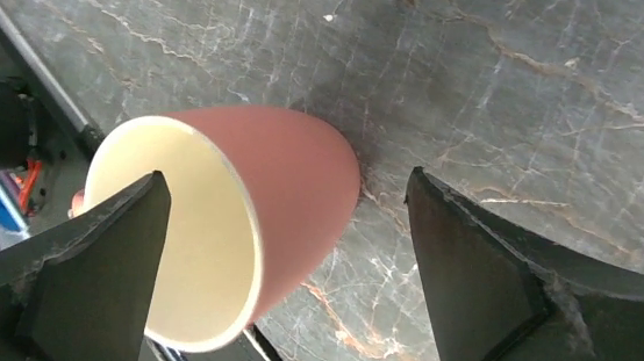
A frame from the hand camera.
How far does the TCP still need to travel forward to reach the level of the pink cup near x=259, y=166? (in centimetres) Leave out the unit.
1.1
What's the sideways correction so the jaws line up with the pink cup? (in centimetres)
left: 0.9
